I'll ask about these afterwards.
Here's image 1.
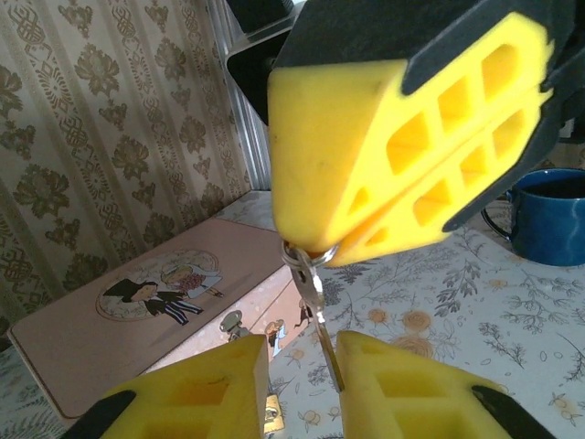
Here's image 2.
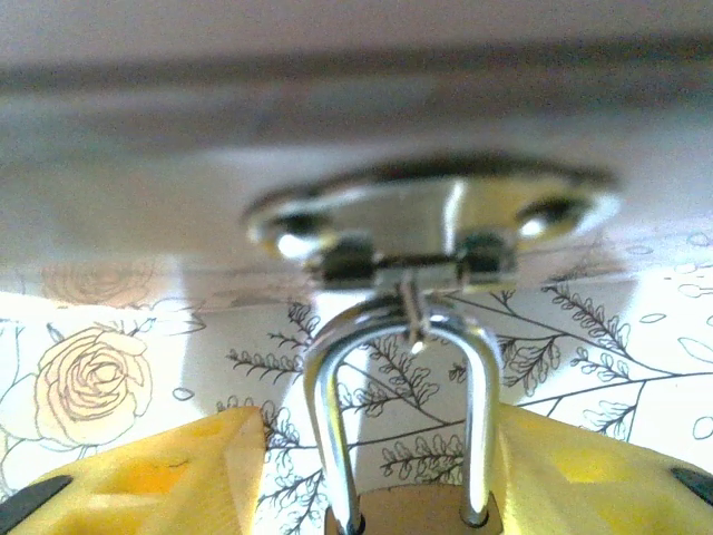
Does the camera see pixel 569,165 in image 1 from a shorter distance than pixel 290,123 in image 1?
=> No.
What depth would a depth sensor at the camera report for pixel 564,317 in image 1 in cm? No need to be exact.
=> Approx. 32 cm.
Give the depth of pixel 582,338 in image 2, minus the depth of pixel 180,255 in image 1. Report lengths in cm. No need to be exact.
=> -29 cm.
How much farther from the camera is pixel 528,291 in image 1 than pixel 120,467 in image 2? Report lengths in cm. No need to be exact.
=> 29 cm.
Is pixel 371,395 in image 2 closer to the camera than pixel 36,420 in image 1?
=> Yes.
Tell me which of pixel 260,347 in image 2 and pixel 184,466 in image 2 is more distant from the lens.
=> Pixel 260,347 in image 2.
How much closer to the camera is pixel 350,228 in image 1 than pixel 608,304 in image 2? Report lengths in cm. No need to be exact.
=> 3 cm.
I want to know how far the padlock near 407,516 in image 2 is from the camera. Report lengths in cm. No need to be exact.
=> Approx. 9 cm.
